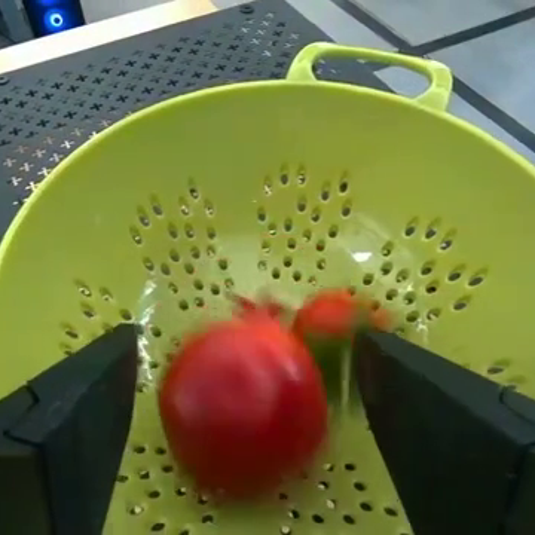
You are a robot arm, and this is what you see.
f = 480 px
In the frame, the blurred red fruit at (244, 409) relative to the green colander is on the left.
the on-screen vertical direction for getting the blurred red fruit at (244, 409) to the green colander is up
